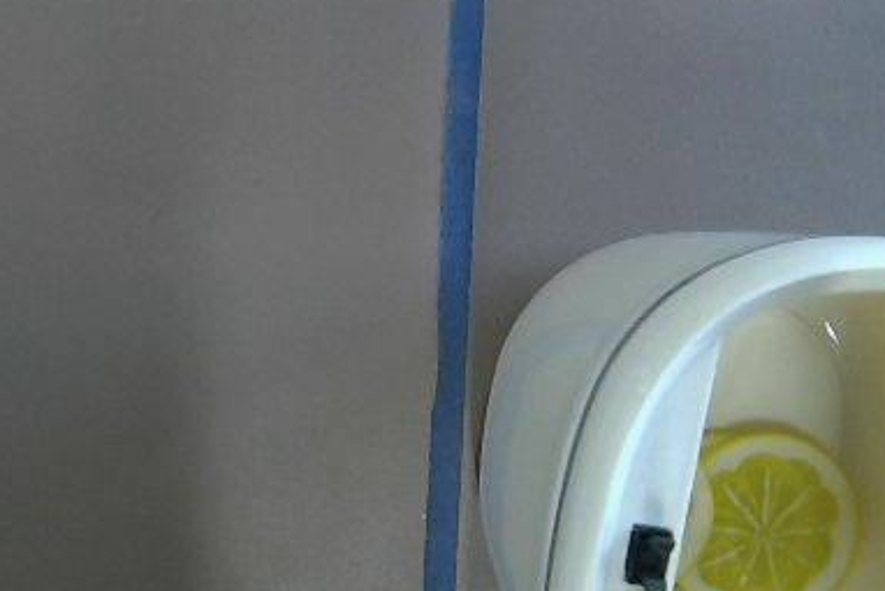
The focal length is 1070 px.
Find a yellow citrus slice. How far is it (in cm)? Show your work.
Location: (770, 524)
Edge pixels: (707, 518), (852, 546)
Apparent size = √((852 - 707)² + (546 - 518)²) = 148 px
Physical size ≈ 4.6 cm
Depth = focal length × physical size / apparent size = 1070 × 4.6 / 148 = 33.3 cm
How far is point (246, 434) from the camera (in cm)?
33.8
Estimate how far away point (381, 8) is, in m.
0.325
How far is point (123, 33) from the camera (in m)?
0.328
